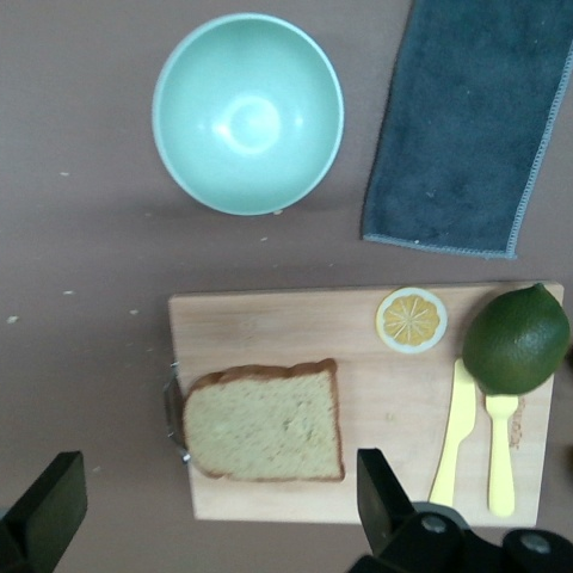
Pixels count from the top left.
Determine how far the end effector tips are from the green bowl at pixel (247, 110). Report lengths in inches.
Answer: about 11 inches
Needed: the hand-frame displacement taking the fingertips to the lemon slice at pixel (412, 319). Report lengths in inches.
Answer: 6 inches right, 0 inches up, 9 inches forward
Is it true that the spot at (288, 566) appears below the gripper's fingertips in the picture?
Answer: yes
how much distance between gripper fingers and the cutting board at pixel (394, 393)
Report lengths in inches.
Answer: about 11 inches
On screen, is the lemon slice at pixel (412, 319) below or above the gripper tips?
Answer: above
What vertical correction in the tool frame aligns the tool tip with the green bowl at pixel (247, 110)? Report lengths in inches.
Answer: 7 inches up
